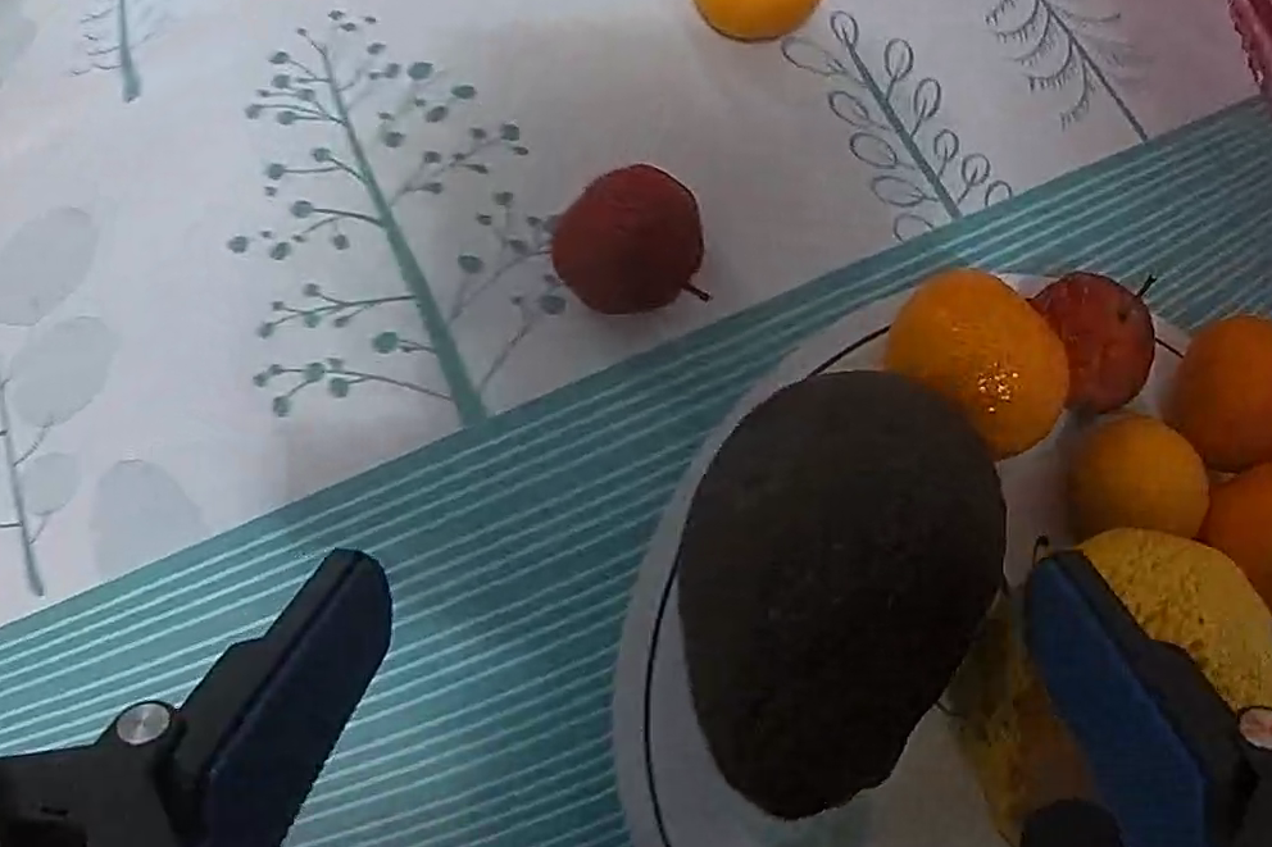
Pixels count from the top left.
Ignoring how they appear in the image, which is smaller: the dark red round fruit at <628, 242> or the dark avocado?
A: the dark avocado B: the dark red round fruit
B
Seen in the photo, is the dark avocado positioned left or right of the dark red round fruit at <628, 242>?
A: right B: left
A
To get the dark avocado to the dark red round fruit at <628, 242>, which way does it have to go in the frame: down or up?
A: up B: down
A
